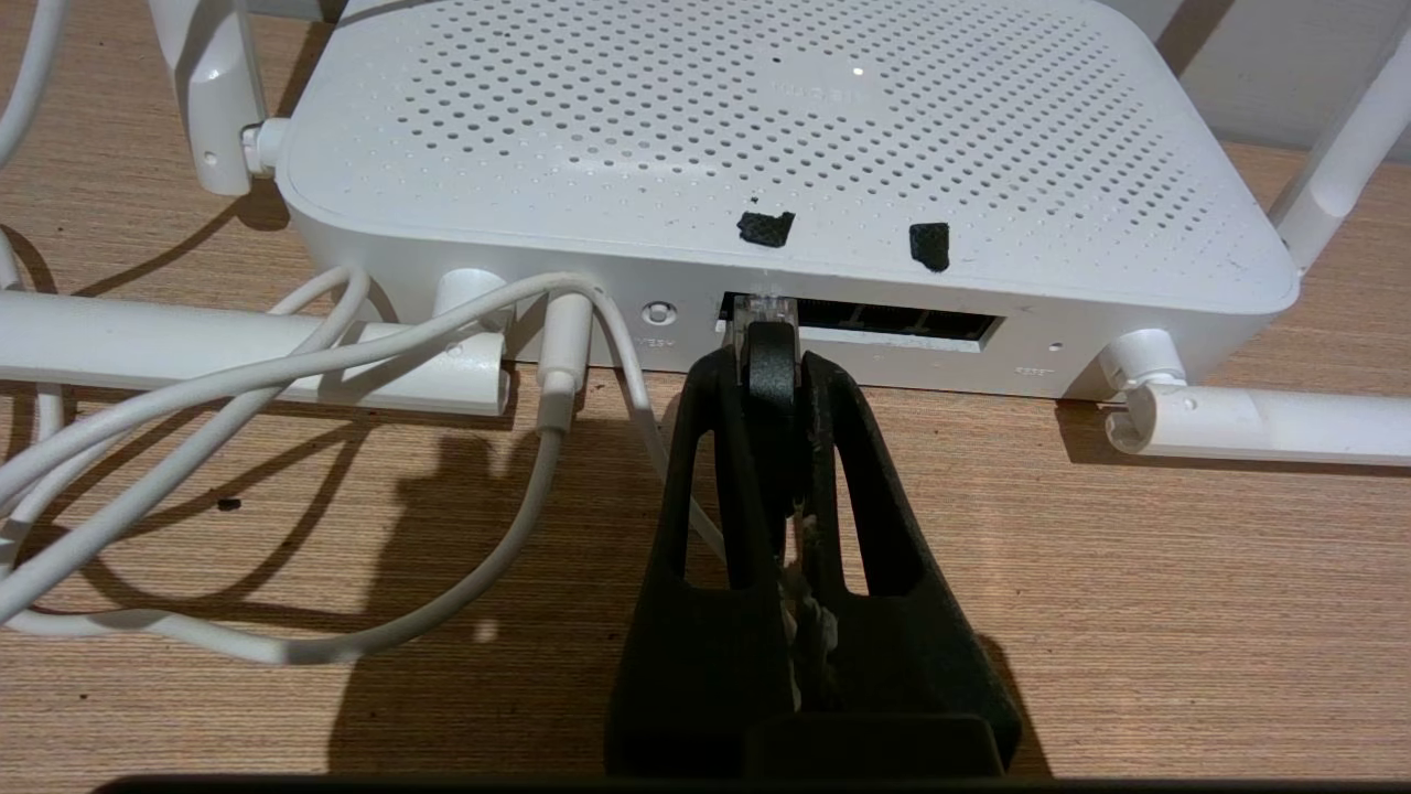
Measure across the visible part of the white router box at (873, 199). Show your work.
Real size ~ 19.9 cm
Opposite edges: (284, 199), (1253, 199)
Size in the image = 1253 - 284 = 969 px
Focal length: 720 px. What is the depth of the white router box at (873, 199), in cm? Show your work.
Depth = focal length * real size / size in the image = 720 * 19.9 / 969 = 14.8 cm
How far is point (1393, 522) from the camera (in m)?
0.163
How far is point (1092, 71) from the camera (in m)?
0.175
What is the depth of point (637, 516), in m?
0.135
